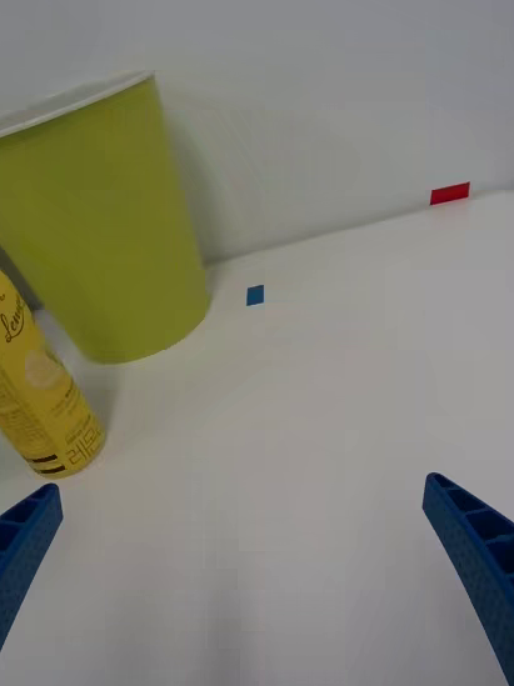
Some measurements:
Operator: Please tell me the depth of the point at (229, 684) as seen from the camera. (Unit: cm)
Robot: 23.7cm or so.
Operator: Less than 62cm between the lens and the point at (454, 449)?
Robot: Yes
Operator: depth of the point at (235, 436)
(Unit: cm)
Robot: The camera is 37.3cm from the point at (235, 436).
Operator: What's the depth to the point at (78, 234), in cm?
Robot: Around 40.3cm.
